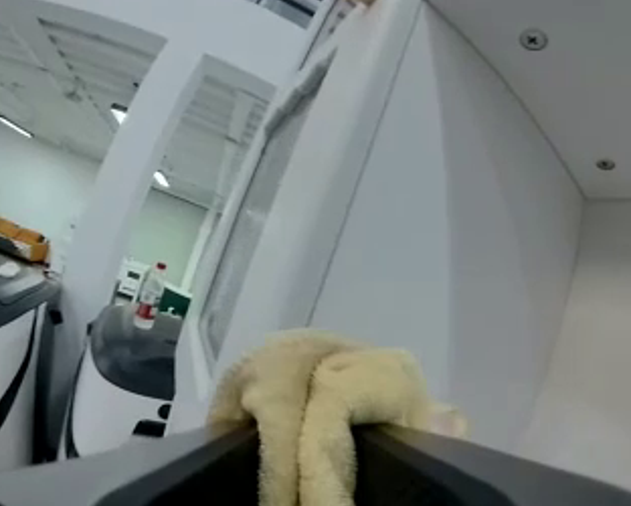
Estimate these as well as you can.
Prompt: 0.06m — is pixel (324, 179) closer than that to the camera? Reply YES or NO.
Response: NO

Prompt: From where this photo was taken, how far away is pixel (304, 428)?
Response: 0.084m

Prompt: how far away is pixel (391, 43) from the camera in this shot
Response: 0.130m

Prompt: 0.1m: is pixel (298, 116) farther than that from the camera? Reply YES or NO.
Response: YES

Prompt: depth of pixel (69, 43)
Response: 1.904m

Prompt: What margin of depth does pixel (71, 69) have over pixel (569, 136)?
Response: 2.154m

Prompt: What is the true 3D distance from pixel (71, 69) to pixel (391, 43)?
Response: 3.739m

